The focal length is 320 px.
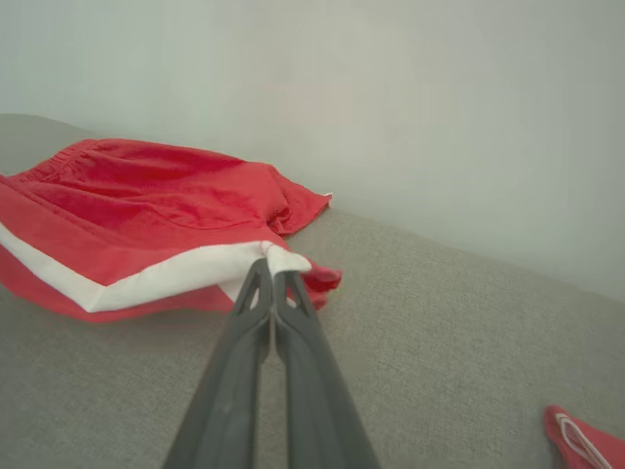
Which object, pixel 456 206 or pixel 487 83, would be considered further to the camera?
pixel 456 206

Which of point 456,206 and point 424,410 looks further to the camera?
point 456,206

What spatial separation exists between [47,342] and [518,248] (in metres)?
0.570

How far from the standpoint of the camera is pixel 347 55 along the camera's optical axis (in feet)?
1.423

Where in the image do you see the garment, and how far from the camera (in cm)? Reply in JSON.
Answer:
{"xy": [139, 189], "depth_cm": 33.7}

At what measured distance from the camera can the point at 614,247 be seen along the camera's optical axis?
0.441 meters

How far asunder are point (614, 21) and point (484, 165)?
179 mm

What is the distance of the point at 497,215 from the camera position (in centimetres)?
47.5

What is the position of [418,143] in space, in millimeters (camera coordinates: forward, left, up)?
(461, -144, 124)

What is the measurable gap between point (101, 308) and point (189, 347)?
7.2 centimetres

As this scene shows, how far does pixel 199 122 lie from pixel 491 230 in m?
0.504

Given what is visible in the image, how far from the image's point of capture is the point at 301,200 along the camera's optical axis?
381 millimetres

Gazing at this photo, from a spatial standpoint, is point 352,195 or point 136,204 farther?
point 352,195

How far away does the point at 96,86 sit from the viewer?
1.954 feet

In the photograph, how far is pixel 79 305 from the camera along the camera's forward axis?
0.566 feet

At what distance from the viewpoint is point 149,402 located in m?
0.189

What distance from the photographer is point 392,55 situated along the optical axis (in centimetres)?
41.7

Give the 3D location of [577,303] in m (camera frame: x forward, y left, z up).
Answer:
(0.331, -0.265, -0.070)
